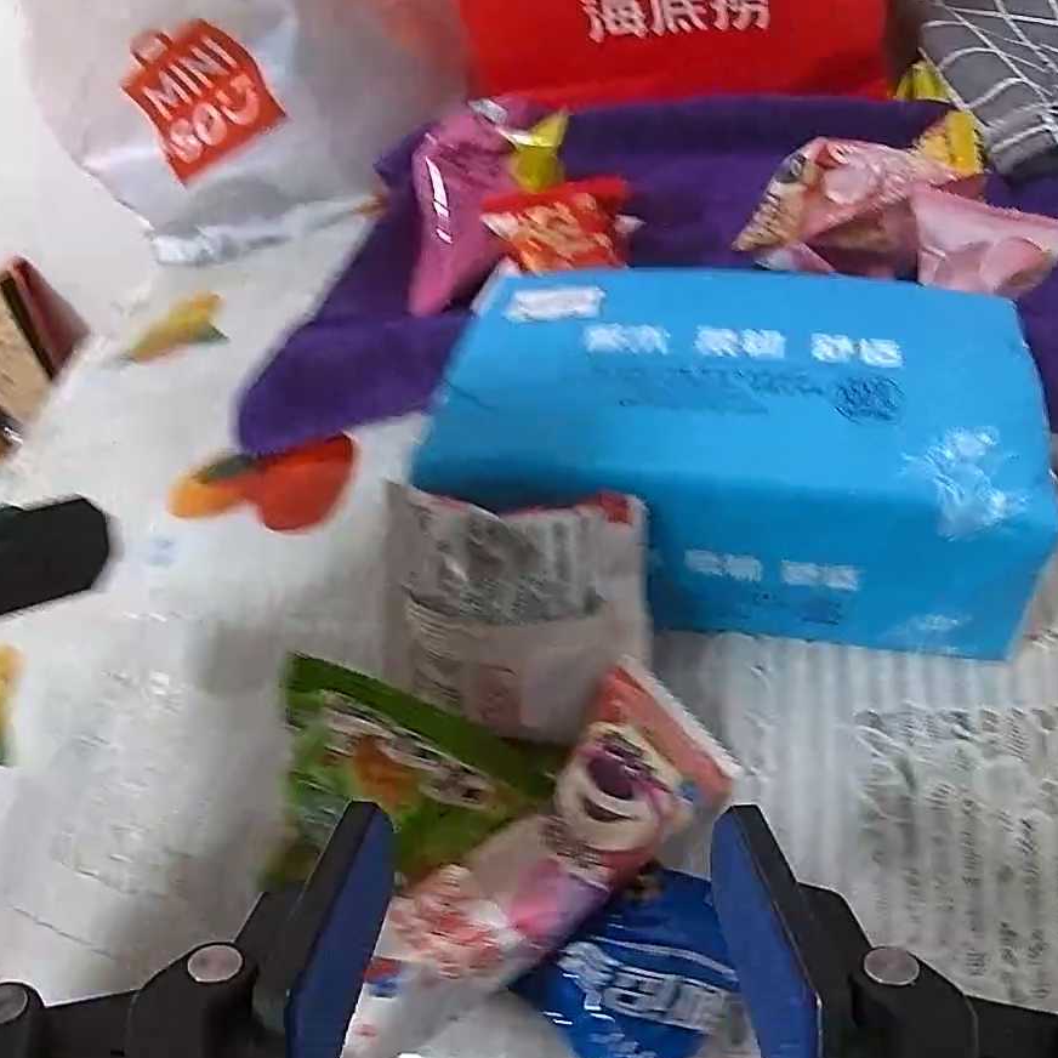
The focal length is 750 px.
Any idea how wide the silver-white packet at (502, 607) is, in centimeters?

6.2

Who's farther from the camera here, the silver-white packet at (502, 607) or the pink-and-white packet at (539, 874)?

silver-white packet

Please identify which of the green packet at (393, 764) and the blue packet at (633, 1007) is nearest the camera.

blue packet

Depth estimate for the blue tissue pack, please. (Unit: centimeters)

15.2

